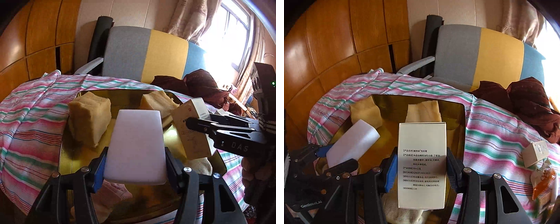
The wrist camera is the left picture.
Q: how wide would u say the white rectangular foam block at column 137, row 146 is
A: About 5.7 cm
